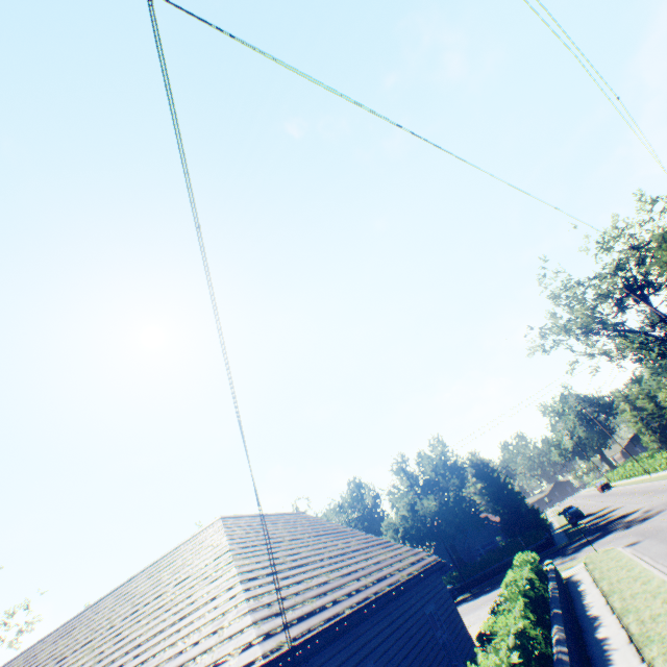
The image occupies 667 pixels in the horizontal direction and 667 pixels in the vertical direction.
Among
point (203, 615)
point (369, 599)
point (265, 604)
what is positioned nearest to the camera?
point (265, 604)

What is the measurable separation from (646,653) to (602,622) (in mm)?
3401

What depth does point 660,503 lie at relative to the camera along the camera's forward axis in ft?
78.0

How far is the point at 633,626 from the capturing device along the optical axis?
30.1ft

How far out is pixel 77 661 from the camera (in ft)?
31.6

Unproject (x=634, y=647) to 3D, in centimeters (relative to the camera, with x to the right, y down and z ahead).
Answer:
(740, 773, 820)

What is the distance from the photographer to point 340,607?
23.2 ft

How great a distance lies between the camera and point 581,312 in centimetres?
3716

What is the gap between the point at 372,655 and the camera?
23.2ft

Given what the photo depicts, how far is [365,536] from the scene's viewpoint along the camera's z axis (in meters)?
14.3

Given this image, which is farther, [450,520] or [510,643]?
[450,520]

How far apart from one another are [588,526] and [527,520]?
16.4ft

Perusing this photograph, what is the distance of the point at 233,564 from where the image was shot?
8242 mm

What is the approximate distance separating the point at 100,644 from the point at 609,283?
44.9 m

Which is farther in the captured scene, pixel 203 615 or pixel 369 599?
pixel 369 599

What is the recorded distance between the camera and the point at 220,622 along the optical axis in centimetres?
642

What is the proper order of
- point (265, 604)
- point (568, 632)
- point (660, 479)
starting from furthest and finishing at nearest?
point (660, 479)
point (568, 632)
point (265, 604)

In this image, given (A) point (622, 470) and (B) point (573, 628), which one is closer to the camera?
(B) point (573, 628)

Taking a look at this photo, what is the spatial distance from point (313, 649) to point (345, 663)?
1.58 meters

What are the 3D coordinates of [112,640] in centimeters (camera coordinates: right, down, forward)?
(-614, 851, 925)

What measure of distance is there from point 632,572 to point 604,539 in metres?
11.7

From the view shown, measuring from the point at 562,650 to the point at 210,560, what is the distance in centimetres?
919

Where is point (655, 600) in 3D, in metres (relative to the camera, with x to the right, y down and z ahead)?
(9.58, 7.97, 9.94)
